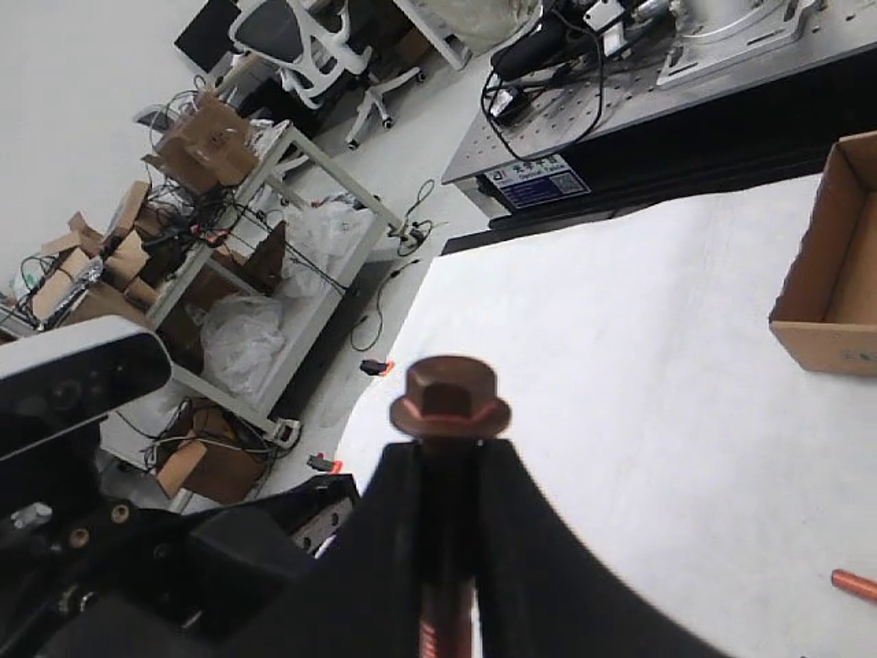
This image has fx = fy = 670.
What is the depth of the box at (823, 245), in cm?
45.1
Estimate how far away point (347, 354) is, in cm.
241.7
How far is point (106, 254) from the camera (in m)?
2.11
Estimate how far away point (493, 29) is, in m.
3.28
